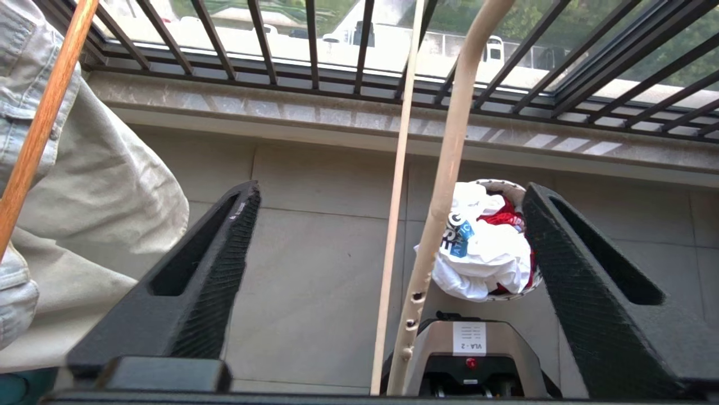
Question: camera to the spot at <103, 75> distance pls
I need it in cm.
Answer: 107.8 centimeters.

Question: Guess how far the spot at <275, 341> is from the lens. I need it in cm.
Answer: 124.8 centimeters.

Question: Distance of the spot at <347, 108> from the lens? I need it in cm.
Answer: 114.1 centimeters.

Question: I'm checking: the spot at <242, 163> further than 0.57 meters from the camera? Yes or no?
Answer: Yes.

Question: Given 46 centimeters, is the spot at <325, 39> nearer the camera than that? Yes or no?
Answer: No.

